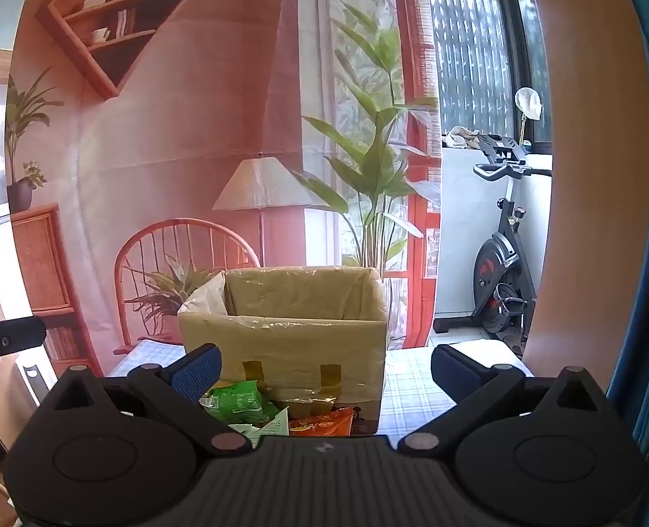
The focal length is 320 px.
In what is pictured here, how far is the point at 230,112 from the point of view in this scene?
0.675 metres

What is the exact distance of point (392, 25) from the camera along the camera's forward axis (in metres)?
0.692

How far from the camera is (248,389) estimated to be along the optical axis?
0.380 metres

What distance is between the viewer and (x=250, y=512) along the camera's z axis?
0.038m

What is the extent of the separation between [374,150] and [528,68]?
1.631 metres

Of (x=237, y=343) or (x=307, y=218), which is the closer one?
(x=237, y=343)

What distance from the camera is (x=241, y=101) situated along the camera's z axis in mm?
673

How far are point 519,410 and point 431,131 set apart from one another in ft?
2.791

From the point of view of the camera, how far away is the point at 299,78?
688 millimetres

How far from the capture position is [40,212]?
602 mm

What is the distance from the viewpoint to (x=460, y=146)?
1.638m

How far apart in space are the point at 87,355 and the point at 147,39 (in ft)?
2.787

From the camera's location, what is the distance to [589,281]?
1.468 feet

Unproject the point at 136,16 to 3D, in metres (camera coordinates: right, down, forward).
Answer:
(-0.458, -0.606, 0.535)

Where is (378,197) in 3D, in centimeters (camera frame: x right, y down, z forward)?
(13.6, -16.5, 81.2)

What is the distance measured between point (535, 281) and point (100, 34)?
180.1cm

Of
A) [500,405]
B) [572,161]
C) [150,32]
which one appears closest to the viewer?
[500,405]

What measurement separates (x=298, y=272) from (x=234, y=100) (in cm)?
42.5

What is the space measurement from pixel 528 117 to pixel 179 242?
181.1 cm

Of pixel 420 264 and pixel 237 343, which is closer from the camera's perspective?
pixel 237 343

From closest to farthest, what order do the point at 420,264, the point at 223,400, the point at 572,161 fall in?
the point at 223,400 < the point at 572,161 < the point at 420,264

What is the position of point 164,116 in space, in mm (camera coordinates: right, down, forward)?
(-367, -337, 640)

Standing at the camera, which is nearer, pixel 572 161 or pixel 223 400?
pixel 223 400
